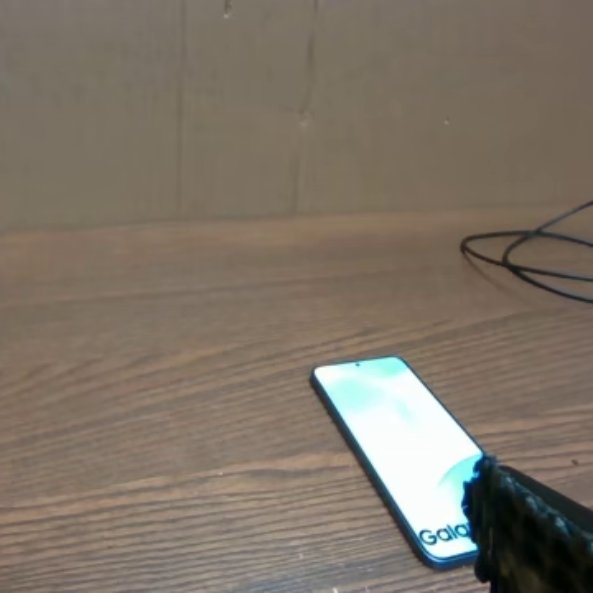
Operator: Whether the phone is to the gripper's right. True or false?
Robot: True
Operator: Tell me how much farther the gripper must advance to line up with the phone. Measure in centimeters. Number only.
Robot: 17.9
